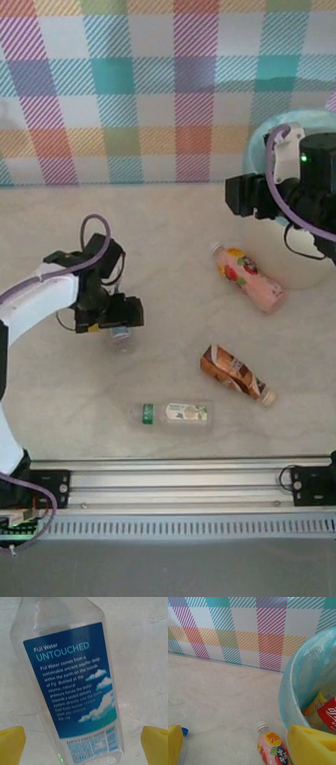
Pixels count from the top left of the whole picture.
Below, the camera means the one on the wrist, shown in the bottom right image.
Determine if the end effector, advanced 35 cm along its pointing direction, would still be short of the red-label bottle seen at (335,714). No.
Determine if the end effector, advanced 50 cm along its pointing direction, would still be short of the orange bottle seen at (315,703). No.
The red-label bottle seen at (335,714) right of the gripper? Yes.
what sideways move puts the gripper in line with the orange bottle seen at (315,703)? Right 20.6 cm.
